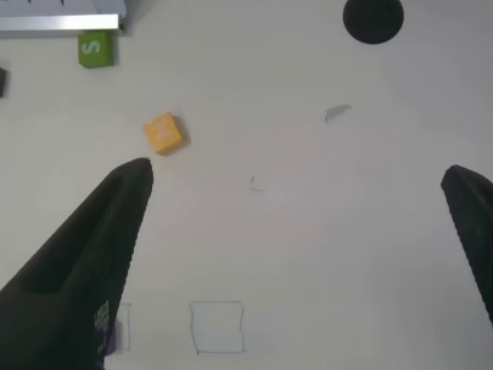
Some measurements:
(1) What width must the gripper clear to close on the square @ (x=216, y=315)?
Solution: 5 centimetres
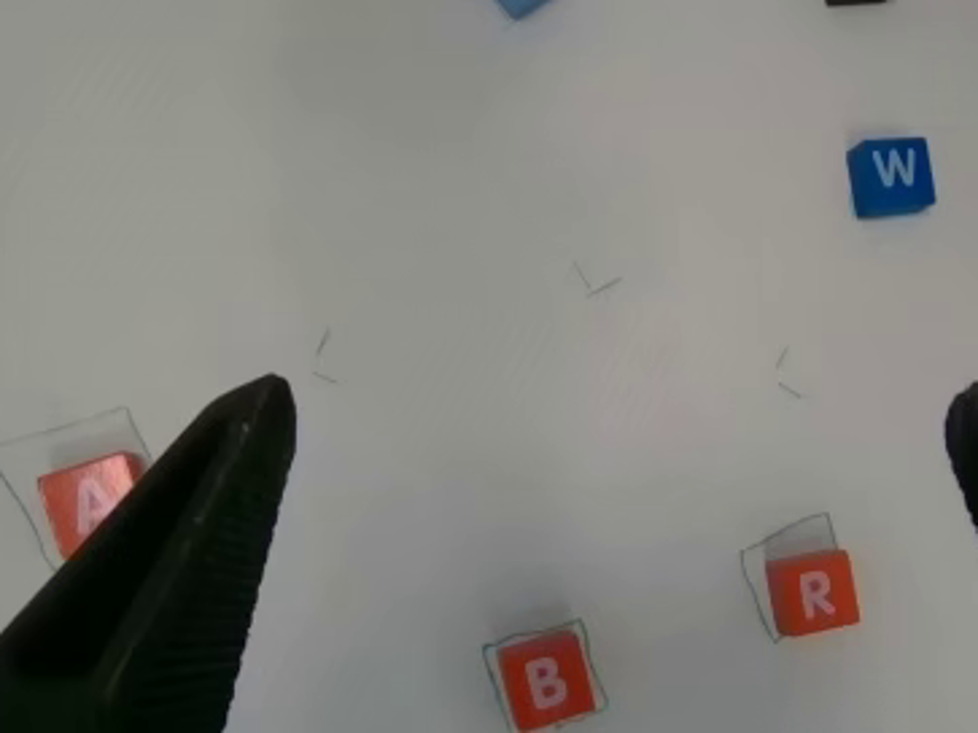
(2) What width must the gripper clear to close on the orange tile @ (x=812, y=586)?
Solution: 3 centimetres
